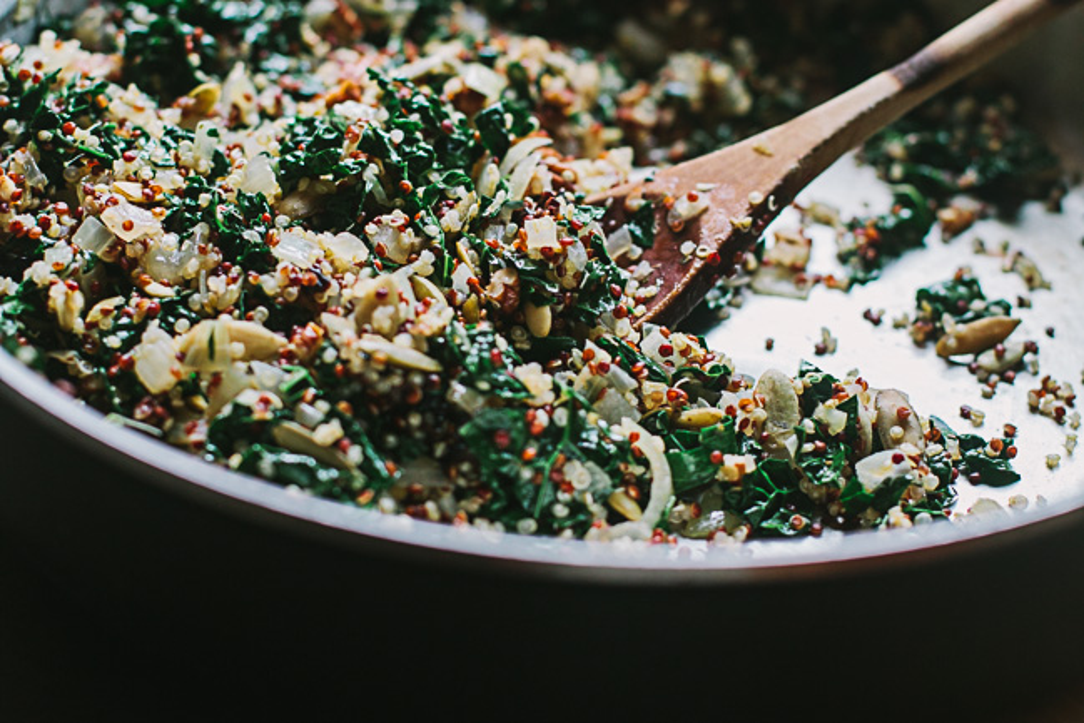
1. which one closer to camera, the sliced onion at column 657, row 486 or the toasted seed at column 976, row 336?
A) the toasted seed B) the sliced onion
B
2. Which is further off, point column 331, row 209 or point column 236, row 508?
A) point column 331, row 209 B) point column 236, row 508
A
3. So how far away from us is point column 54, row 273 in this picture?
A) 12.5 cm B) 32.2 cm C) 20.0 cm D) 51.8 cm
C
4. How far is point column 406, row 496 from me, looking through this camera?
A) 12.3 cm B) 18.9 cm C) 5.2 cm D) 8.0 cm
B
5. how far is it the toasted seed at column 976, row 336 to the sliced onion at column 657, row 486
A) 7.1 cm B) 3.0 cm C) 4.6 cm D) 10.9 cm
A
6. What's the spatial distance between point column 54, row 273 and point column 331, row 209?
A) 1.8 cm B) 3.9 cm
B
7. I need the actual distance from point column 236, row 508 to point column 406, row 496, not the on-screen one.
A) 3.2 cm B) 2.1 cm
A
